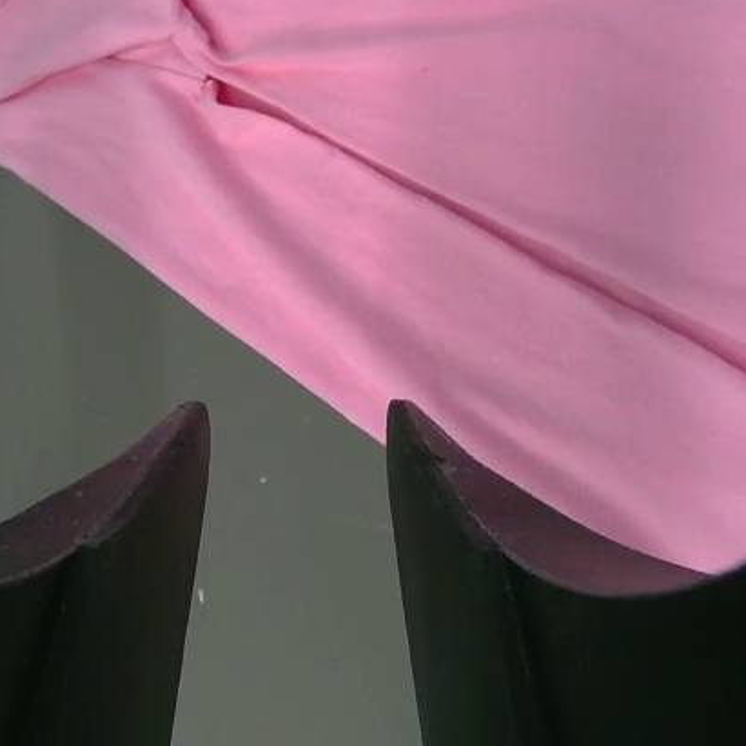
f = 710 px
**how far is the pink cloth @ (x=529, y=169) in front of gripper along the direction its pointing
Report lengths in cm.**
14.2 cm

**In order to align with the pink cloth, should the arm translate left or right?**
right

